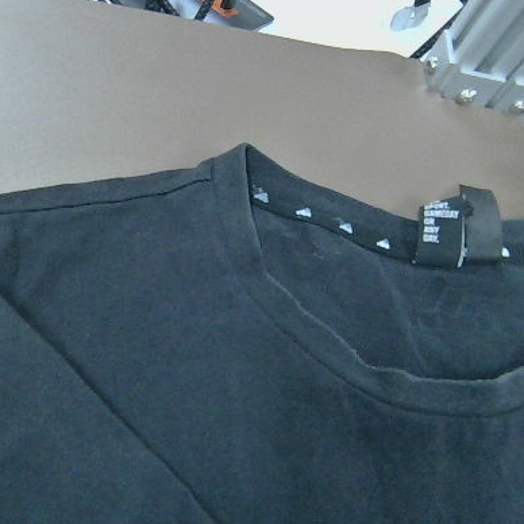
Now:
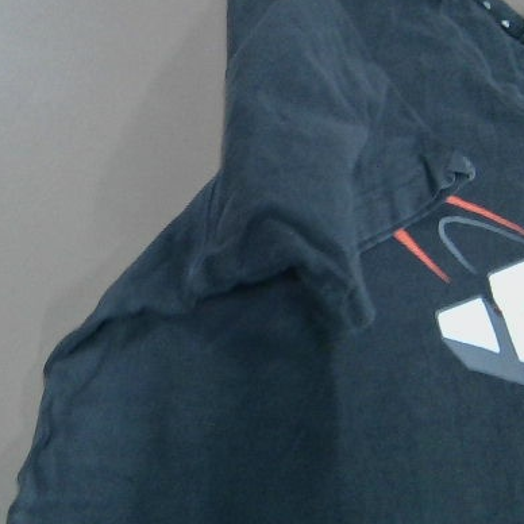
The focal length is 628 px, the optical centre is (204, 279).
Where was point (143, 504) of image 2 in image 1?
out of view
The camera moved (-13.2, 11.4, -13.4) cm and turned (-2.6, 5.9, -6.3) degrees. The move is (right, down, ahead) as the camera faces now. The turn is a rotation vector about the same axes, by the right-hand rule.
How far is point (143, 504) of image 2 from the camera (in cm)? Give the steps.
Same point in image 1: out of view, so can't triangulate
Estimated depth ≈ 24.4 cm
